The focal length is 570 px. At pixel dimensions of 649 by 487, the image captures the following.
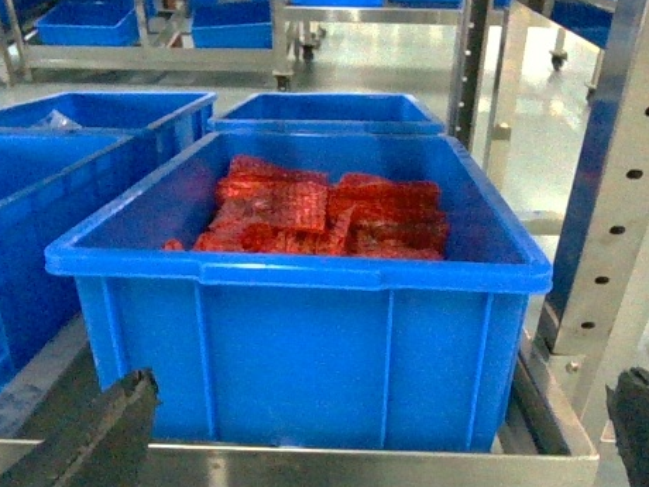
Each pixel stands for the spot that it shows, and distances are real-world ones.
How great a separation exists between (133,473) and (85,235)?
36.4 cm

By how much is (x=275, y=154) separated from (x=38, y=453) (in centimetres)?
76.7

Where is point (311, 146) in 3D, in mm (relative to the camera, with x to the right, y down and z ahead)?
(-20, -140, 820)

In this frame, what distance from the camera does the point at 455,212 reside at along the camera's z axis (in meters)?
0.674

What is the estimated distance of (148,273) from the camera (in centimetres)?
38.5

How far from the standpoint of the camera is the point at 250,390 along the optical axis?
1.403ft

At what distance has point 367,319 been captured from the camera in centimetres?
39.4

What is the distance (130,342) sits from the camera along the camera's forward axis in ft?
1.377

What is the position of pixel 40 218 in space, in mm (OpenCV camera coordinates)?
(-280, -25, 557)

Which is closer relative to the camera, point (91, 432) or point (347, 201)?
point (91, 432)

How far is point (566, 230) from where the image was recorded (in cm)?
50.8

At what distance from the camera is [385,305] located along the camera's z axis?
0.387 meters

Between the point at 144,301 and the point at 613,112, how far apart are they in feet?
1.214

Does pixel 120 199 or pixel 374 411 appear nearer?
pixel 374 411

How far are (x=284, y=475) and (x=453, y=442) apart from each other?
0.134 metres

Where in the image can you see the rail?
(346, 480)

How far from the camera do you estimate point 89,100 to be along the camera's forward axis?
4.119ft

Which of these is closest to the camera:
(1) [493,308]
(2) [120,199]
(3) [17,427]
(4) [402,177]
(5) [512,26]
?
(1) [493,308]
